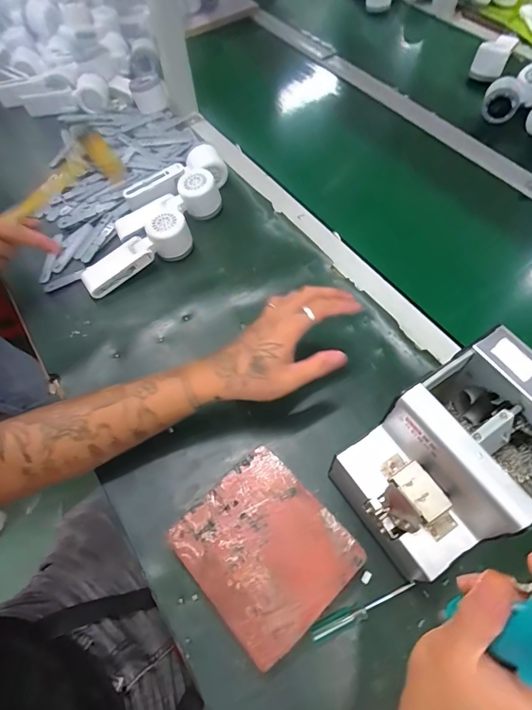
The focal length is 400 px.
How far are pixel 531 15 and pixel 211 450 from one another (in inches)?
45.63

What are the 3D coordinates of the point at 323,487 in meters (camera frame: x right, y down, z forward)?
(0.063, 0.145, 0.437)

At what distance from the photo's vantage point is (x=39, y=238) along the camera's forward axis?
0.48 m

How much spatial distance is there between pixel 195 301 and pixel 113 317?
0.12 m

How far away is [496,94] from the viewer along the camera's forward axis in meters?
0.72

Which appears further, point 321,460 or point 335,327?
point 335,327

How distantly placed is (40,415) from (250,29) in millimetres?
989

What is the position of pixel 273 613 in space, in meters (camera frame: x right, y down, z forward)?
(0.006, 0.223, 0.346)

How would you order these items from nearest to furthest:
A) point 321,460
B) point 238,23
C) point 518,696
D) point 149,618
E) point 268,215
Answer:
point 518,696, point 321,460, point 149,618, point 268,215, point 238,23

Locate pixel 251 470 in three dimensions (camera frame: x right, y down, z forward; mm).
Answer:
(-15, 117, 404)

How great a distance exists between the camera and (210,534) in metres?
0.38

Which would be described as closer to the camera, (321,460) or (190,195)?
(321,460)

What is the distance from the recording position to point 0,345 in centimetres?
87.1

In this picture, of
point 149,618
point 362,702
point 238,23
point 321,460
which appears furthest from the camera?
point 238,23

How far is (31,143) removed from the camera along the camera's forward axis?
2.954ft

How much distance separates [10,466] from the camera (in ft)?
1.24

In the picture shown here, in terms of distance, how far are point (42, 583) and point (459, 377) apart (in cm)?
58.3

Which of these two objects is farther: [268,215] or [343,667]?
[268,215]

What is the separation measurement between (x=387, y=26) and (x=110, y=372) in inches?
46.83

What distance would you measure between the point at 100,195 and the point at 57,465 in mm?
456

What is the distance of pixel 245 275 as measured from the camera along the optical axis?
1.893 feet

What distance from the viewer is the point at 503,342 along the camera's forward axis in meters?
0.34

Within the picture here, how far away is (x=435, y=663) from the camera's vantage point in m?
0.25
